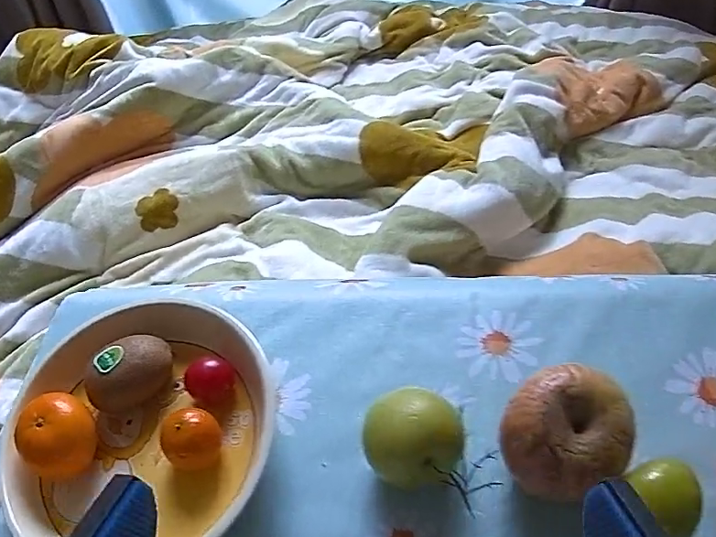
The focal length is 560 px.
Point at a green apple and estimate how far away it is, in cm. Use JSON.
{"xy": [413, 435], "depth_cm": 27.8}
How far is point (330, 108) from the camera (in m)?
0.79
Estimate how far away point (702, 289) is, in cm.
35.9
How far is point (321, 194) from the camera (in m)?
0.76
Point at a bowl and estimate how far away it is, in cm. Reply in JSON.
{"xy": [264, 411], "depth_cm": 31.2}
